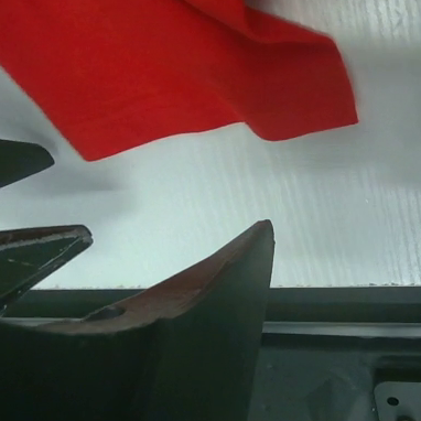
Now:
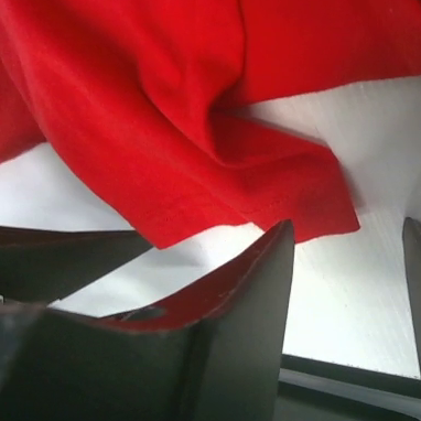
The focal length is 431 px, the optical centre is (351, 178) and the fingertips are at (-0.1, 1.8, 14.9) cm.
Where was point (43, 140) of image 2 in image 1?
out of view
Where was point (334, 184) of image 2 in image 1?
[337, 75]
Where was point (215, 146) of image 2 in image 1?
[248, 26]
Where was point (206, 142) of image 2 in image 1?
[239, 21]
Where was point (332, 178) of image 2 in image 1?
[335, 69]
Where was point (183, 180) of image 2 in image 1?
[145, 74]
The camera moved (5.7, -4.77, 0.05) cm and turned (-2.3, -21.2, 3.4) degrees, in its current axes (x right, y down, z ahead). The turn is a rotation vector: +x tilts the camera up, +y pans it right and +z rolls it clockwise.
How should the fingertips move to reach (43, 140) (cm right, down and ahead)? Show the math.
In image 1: out of view, so can't triangulate
Depth ≈ 23.9 cm
Right of the camera ≈ -17.3 cm
Down from the camera ≈ -2.2 cm
Offset = (right, down, depth) - fingertips = (-17.3, -2.2, 23.9) - (-0.1, 1.8, 14.9) = (-17.2, -4.0, 9.0) cm
Is that point where the fingertips would close? no
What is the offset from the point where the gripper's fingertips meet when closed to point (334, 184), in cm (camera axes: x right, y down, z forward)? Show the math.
In image 1: (337, 75)
Lens distortion: small
Corrected for the turn = (337, 75) rotated by (2.3, 21.2, -3.4) degrees = (496, 46)
Shift in x = 496 - 334 = 162 px
Pixels from centre = 496 - 351 = 145 px
Depth = (focal length * move right - pixels from centre * move ahead) / shift = (431 * 5.7 - 145 * 0.05) / 162 = (2456.7 - 7.25) / 162 = 2449.45 / 162 = 15.1 cm
Right of the camera = (x - centre x) * depth / focal length = (334 - 351) * 15.1 / 431 = -0.6 cm
Down from the camera = (y - centre y) * depth / focal length = (184 - 178) * 15.1 / 431 = 0.2 cm
Offset = (right, down, depth) - fingertips = (-0.6, 0.2, 15.1) - (-0.1, 1.8, 14.9) = (-0.5, -1.6, 0.2) cm
Is that point where the fingertips would close? maybe
